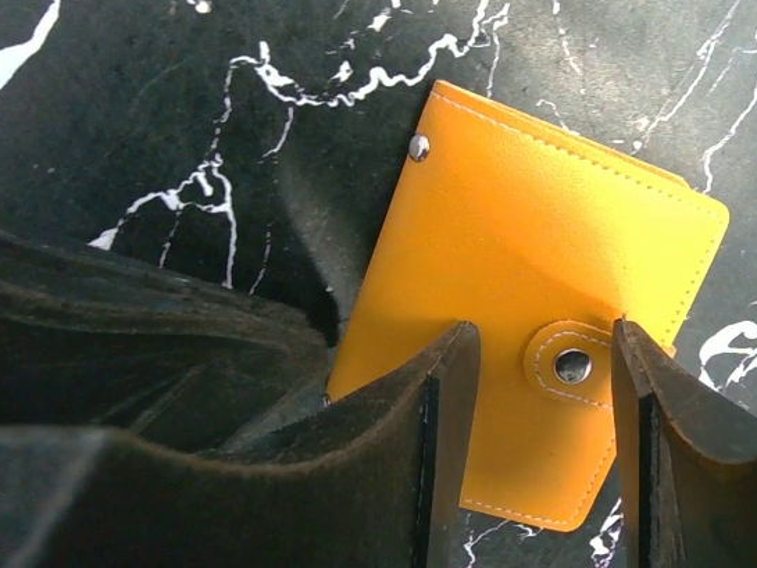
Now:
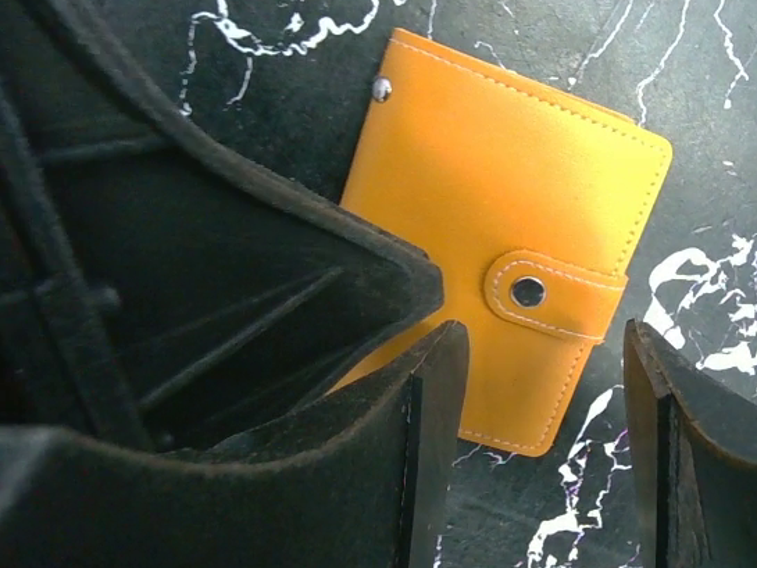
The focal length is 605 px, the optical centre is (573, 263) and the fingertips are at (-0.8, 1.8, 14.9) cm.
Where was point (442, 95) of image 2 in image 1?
[484, 155]
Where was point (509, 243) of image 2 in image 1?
[552, 313]
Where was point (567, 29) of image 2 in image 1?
[636, 90]
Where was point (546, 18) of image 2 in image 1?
[615, 78]
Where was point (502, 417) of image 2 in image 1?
[533, 492]
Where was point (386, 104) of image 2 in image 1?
[423, 163]
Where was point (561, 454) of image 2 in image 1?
[594, 527]
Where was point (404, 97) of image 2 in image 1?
[443, 156]
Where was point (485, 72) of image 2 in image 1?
[534, 133]
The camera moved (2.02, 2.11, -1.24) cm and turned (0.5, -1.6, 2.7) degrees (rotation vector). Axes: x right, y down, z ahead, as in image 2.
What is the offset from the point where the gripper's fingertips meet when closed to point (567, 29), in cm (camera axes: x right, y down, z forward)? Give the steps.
Same point in image 1: (636, 90)
Lens distortion: small
Without the rotation = (636, 90) rotated by (-0.5, 1.6, -2.7) degrees = (645, 92)
Parallax in x = 645 - 567 = 78 px
Pixels from centre = 645 - 573 = 72 px
Depth = (focal length × move right - pixels from centre × move ahead) / parallax = (605 × 2.02 - 72 × (-1.24)) / 78 = (1222.1 - (-89.28)) / 78 = 1311.38 / 78 = 16.8 cm
Right of the camera = (x - centre x) × depth / focal length = (567 - 573) × 16.8 / 605 = -0.2 cm
Down from the camera = (y - centre y) × depth / focal length = (29 - 263) × 16.8 / 605 = -6.5 cm
Offset = (right, down, depth) - fingertips = (-0.2, -6.5, 16.8) - (-0.8, 1.8, 14.9) = (0.6, -8.3, 1.9) cm
Between the fingers? no
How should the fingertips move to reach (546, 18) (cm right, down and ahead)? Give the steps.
Same point in image 1: (615, 78)
Lens distortion: small
Without the rotation = (615, 78) rotated by (-0.5, 1.6, -2.7) degrees = (623, 81)
Parallax in x = 623 - 546 = 77 px
Pixels from centre = 623 - 573 = 50 px
Depth = (focal length × move right - pixels from centre × move ahead) / parallax = (605 × 2.02 - 50 × (-1.24)) / 77 = (1222.1 - (-62)) / 77 = 1284.1 / 77 = 16.7 cm
Right of the camera = (x - centre x) × depth / focal length = (546 - 573) × 16.7 / 605 = -0.7 cm
Down from the camera = (y - centre y) × depth / focal length = (18 - 263) × 16.7 / 605 = -6.8 cm
Offset = (right, down, depth) - fingertips = (-0.7, -6.8, 16.7) - (-0.8, 1.8, 14.9) = (0.1, -8.6, 1.8) cm
Between the fingers? no
